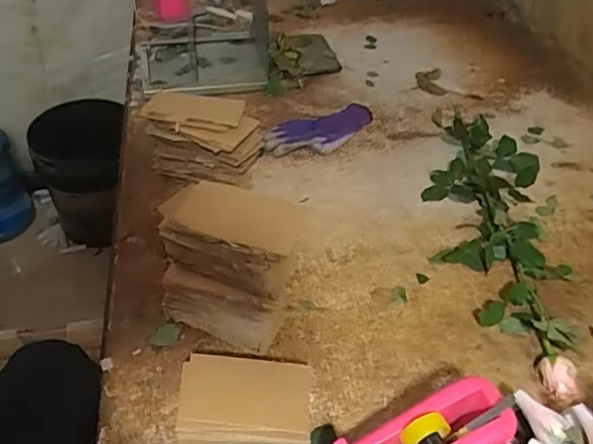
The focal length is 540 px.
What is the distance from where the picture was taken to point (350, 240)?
2.710ft

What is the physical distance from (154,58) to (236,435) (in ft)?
2.786

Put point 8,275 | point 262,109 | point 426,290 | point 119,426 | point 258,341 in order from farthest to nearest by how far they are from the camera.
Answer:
1. point 8,275
2. point 262,109
3. point 426,290
4. point 258,341
5. point 119,426

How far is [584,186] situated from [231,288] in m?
0.669

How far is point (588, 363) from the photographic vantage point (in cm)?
69.3

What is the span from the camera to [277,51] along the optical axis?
3.713ft

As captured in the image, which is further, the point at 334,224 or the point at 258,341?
the point at 334,224

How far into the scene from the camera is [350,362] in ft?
2.230

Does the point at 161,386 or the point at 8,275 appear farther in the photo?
the point at 8,275

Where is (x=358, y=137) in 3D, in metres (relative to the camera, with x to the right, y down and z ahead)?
(0.115, -0.157, 1.011)

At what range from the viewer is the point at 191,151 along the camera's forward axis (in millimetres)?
813

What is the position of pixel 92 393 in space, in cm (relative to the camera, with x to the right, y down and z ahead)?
(-23.8, 20.2, 61.5)

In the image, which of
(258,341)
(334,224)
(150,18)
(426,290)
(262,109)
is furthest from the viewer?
(150,18)

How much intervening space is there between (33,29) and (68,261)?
741 mm

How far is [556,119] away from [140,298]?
34.71 inches

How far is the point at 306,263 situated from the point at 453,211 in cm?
27.0

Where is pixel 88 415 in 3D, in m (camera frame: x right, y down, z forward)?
(-0.239, 0.224, 0.604)

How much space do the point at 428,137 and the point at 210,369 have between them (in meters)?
0.650

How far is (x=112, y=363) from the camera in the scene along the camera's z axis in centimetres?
64.5

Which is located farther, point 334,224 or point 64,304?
point 64,304

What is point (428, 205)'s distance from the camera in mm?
903

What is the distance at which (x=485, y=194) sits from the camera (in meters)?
0.905

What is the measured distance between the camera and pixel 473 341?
715 mm
